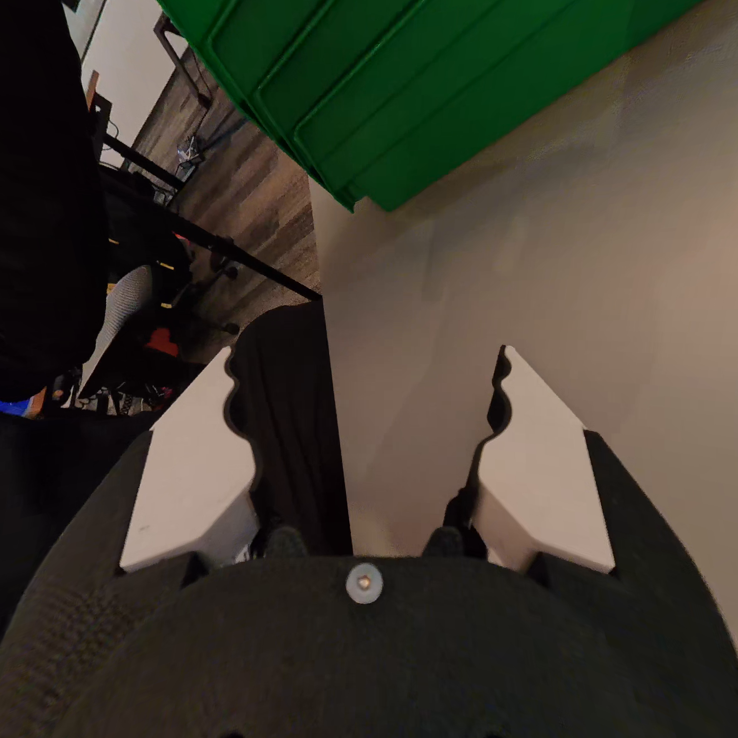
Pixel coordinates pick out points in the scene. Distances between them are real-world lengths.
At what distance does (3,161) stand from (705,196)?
15.64 inches

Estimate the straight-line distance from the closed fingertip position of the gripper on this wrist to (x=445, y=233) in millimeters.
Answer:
128

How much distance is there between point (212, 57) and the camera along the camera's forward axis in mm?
153

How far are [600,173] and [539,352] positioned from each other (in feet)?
0.35

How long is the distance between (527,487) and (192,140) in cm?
378.4

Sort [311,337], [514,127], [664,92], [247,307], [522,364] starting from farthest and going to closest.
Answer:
1. [247,307]
2. [311,337]
3. [514,127]
4. [664,92]
5. [522,364]

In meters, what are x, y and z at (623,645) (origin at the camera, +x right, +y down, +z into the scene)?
(0.038, 0.041, 0.046)

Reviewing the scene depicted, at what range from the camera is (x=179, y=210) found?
9.130 feet

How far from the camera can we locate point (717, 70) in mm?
154

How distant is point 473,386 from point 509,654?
0.16 meters

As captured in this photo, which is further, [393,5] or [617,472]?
[393,5]

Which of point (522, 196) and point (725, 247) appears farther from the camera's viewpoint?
point (522, 196)

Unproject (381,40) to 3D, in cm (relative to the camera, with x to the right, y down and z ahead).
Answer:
(0.6, -16.3, 15.3)

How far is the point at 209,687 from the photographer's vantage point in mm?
39

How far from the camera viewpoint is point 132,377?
0.41 metres

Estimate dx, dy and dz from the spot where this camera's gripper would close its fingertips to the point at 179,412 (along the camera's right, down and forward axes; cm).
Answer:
(-5.5, 2.7, -6.4)

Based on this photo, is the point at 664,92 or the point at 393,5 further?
the point at 664,92

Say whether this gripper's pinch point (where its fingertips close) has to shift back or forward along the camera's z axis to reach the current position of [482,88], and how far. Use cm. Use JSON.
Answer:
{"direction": "forward", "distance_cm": 3.1}

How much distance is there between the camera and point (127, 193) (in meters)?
0.55

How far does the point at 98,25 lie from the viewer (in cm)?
334.6

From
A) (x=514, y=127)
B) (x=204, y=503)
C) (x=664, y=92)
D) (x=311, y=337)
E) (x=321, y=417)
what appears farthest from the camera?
(x=311, y=337)

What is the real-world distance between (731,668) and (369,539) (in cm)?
19.0

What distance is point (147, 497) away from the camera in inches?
2.59

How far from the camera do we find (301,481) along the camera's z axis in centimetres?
27.8

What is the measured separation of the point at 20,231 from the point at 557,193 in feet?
1.19

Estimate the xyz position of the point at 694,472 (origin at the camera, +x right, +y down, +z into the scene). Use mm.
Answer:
(136, 43, 129)

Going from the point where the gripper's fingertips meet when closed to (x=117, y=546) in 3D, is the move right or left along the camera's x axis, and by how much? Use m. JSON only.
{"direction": "left", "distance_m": 0.047}
